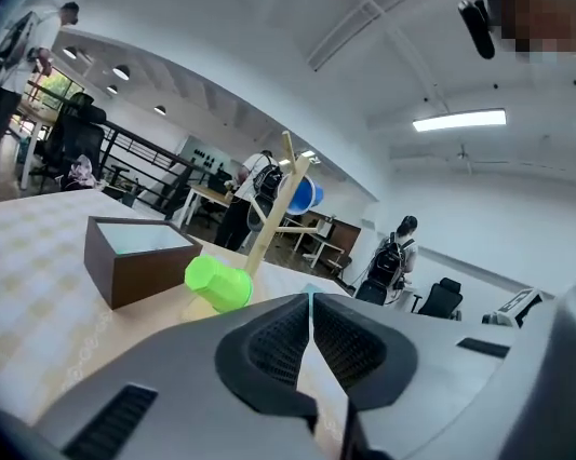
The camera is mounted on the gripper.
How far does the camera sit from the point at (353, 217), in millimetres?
The depth is 3849 mm.
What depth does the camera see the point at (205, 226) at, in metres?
Roughly 3.080 m from the viewpoint.
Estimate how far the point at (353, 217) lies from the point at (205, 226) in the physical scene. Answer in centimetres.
Looks like 333.7 cm.
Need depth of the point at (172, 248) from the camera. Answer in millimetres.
Estimated at 276 mm.
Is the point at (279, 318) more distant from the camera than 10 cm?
nope
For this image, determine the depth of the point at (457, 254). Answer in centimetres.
Depth: 180.5 cm.
